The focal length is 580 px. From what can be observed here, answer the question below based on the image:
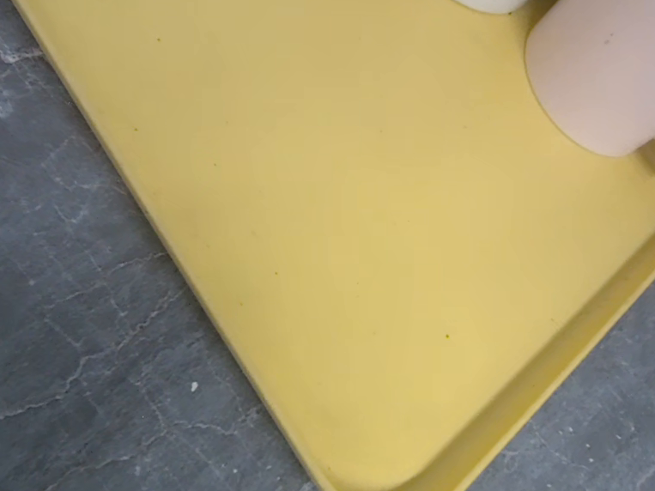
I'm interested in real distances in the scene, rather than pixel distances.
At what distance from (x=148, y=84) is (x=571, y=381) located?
20.2 centimetres

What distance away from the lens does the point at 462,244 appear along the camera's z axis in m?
0.241

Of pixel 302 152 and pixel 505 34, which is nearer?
pixel 302 152

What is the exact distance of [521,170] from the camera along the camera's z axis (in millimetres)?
269

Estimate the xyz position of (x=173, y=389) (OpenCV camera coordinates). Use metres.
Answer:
(-0.049, 0.043, 0.182)

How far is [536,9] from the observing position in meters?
0.314

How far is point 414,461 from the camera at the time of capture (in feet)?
0.657

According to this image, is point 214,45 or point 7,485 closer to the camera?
point 7,485

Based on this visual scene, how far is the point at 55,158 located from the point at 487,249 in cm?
16.9

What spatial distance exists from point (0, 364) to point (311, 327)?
97 millimetres

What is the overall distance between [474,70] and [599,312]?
0.393 feet

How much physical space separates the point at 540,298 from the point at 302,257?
0.354 feet

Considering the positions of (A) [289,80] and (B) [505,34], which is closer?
(A) [289,80]

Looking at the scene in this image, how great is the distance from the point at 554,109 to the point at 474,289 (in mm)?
107

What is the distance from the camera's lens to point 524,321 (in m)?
0.239

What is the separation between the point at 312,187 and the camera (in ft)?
0.731

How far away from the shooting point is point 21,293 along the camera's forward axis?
17.5 centimetres

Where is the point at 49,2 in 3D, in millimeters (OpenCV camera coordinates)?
(-99, -80, 207)

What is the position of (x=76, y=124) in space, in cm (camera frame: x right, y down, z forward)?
(-8.6, -3.8, 19.9)

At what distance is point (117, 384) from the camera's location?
17.6 centimetres

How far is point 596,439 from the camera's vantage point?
237 millimetres

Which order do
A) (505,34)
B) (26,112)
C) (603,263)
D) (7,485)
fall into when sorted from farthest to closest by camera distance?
(505,34)
(603,263)
(26,112)
(7,485)

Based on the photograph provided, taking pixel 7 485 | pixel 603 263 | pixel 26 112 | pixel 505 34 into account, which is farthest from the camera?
pixel 505 34
